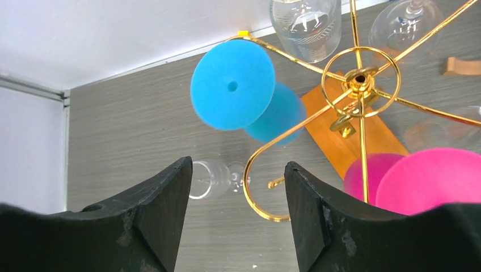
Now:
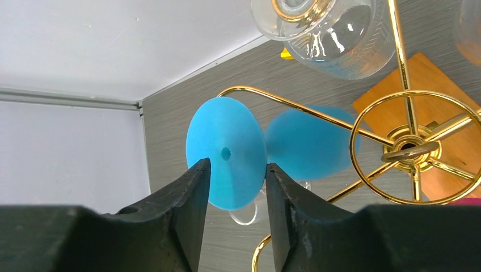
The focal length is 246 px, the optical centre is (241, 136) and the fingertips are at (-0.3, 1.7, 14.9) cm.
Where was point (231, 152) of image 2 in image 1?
[239, 84]
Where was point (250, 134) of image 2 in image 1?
[257, 67]
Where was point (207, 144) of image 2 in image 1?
[215, 79]
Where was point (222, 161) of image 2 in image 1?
[227, 92]
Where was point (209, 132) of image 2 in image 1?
[218, 69]
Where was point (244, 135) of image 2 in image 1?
[255, 69]
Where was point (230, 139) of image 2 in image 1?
[239, 74]
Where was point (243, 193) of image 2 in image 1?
[247, 113]
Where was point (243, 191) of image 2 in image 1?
[246, 111]
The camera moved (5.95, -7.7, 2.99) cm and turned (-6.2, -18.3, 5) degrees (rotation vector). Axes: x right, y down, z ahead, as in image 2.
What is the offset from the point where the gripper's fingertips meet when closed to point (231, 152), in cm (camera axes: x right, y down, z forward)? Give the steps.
In image 1: (239, 84)
Lens distortion: small
Without the rotation = (239, 84) rotated by (6.2, 18.3, -5) degrees = (315, 49)
Disparity in y = 49 - 152 = -103 px
Pixels from centre = 49 - 136 = -87 px
Depth = (focal length · move down - pixels from centre · move ahead) / disparity = (246 · (-7.7) - (-87) · 2.99) / (-103) = (-1894.2 - (-260.13)) / (-103) = -1634.07 / (-103) = 15.9 cm
Right of the camera = (x - centre x) · depth / focal length = (231 - 241) · 15.9 / 246 = -0.6 cm
Down from the camera = (y - centre y) · depth / focal length = (152 - 136) · 15.9 / 246 = 1.0 cm
Offset = (right, down, depth) - fingertips = (-0.6, 1.0, 15.9) - (-0.3, 1.7, 14.9) = (-0.3, -0.7, 1.0) cm
Would closing now pinch that exact spot? maybe
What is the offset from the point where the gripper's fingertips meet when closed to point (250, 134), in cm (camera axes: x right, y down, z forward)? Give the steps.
In image 1: (257, 67)
Lens distortion: small
Without the rotation = (257, 67) rotated by (6.2, 18.3, -5) degrees = (335, 26)
Disparity in y = 26 - 134 = -108 px
Pixels from centre = 26 - 136 = -110 px
Depth = (focal length · move down - pixels from centre · move ahead) / disparity = (246 · (-7.7) - (-110) · 2.99) / (-108) = (-1894.2 - (-328.9)) / (-108) = -1565.3 / (-108) = 14.5 cm
Right of the camera = (x - centre x) · depth / focal length = (250 - 241) · 14.5 / 246 = 0.5 cm
Down from the camera = (y - centre y) · depth / focal length = (134 - 136) · 14.5 / 246 = -0.1 cm
Offset = (right, down, depth) - fingertips = (0.5, -0.1, 14.5) - (-0.3, 1.7, 14.9) = (0.8, -1.8, -0.4) cm
Would closing now pinch that exact spot? maybe
